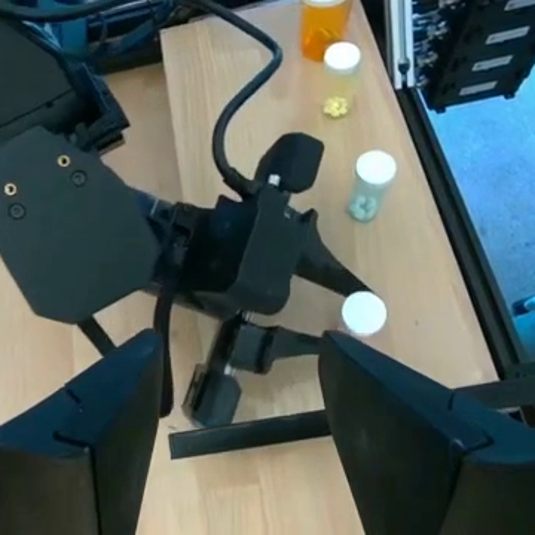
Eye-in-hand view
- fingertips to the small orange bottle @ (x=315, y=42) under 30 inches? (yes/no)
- Yes.
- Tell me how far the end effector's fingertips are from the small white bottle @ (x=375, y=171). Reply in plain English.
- Measured from the fingertips, the small white bottle @ (x=375, y=171) is 10.2 inches away.
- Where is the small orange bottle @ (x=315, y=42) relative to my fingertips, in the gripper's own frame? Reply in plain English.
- Using the gripper's own axes, the move from the fingertips to the small orange bottle @ (x=315, y=42) is 3.6 inches right, 4.1 inches up and 14.8 inches forward.
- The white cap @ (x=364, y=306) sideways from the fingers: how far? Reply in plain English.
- Measured sideways from the fingers, the position of the white cap @ (x=364, y=306) is 3.6 inches right.
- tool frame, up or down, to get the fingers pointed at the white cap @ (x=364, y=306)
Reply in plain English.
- In the end effector's frame, pointing straight at the white cap @ (x=364, y=306) requires the gripper to move down.
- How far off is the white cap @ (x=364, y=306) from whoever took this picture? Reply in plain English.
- In this image, the depth of the white cap @ (x=364, y=306) is roughly 11.6 inches.
